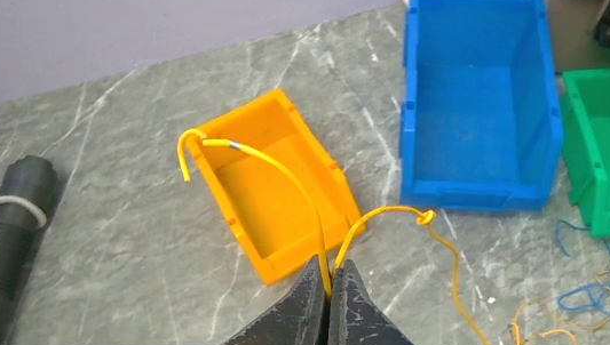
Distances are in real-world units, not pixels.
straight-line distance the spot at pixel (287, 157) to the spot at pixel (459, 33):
259 millimeters
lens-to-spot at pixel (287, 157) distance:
603 millimeters
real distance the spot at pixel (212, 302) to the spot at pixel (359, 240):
171 millimeters
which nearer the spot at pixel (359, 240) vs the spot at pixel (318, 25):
The spot at pixel (359, 240)
